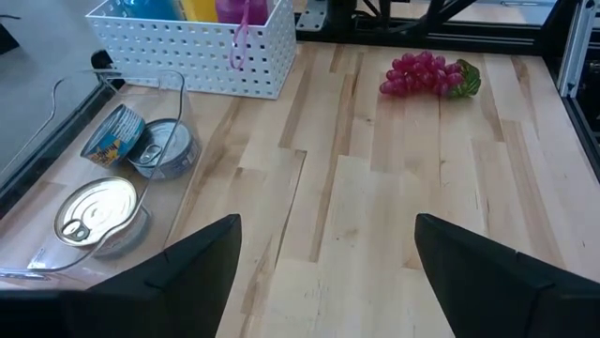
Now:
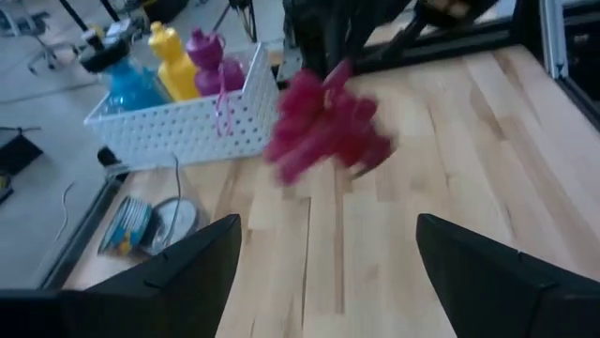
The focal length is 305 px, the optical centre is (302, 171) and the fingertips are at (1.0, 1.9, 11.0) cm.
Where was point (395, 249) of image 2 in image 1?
[377, 216]
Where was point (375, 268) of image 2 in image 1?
[355, 229]
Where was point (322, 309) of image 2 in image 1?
[296, 255]
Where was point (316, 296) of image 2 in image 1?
[293, 242]
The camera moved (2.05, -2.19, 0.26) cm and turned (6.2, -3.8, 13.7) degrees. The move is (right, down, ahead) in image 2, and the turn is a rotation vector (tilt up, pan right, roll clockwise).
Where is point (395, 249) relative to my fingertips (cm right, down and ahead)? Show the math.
In image 1: (377, 216)
Lens distortion: small
With the camera's turn undone = (377, 216) rotated by (-6.2, 3.8, -13.7) degrees = (413, 229)
Disparity in y = 229 - 249 = -20 px
Pixels from centre = 229 - 171 = 58 px
Depth = (focal length * move down - pixels from centre * move ahead) / disparity = (305 * (-2.19) - 58 * 0.26) / (-20) = (-667.95 - 15.08) / (-20) = -683.03 / (-20) = 34.2 cm
Right of the camera = (x - centre x) * depth / focal length = (395 - 302) * 34.2 / 305 = 10.4 cm
Down from the camera = (y - centre y) * depth / focal length = (249 - 171) * 34.2 / 305 = 8.7 cm
Offset = (right, down, depth) - fingertips = (10.4, 8.7, 34.2) - (1.0, 1.9, 11.0) = (9.4, 6.8, 23.2) cm
Between the fingers? no
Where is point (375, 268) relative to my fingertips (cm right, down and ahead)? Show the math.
In image 1: (355, 229)
Lens distortion: small
With the camera's turn undone = (355, 229) rotated by (-6.2, 3.8, -13.7) degrees = (394, 247)
Disparity in y = 247 - 268 = -21 px
Pixels from centre = 247 - 171 = 76 px
Depth = (focal length * move down - pixels from centre * move ahead) / disparity = (305 * (-2.19) - 76 * 0.26) / (-21) = (-667.95 - 19.76) / (-21) = -687.71 / (-21) = 32.7 cm
Right of the camera = (x - centre x) * depth / focal length = (375 - 302) * 32.7 / 305 = 7.8 cm
Down from the camera = (y - centre y) * depth / focal length = (268 - 171) * 32.7 / 305 = 10.4 cm
Offset = (right, down, depth) - fingertips = (7.8, 10.4, 32.7) - (1.0, 1.9, 11.0) = (6.8, 8.5, 21.7) cm
Between the fingers? no
